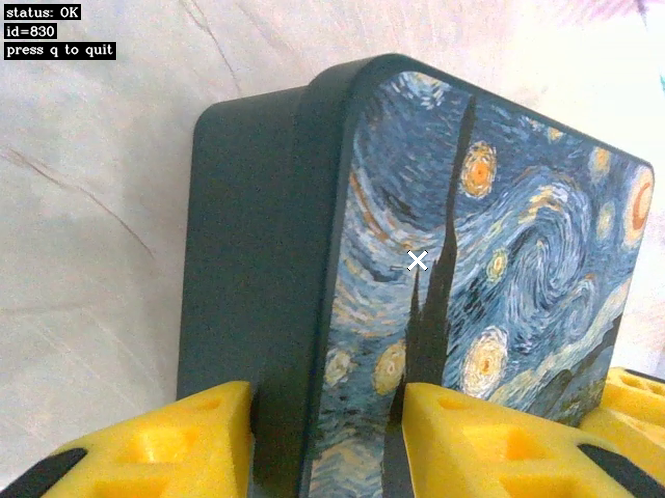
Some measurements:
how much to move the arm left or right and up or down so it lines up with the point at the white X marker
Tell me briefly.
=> 0.018m right and 0.033m up in the gripper's frame.
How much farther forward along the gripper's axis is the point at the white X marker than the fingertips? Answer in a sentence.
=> The point at the white X marker is 0.008m ahead.
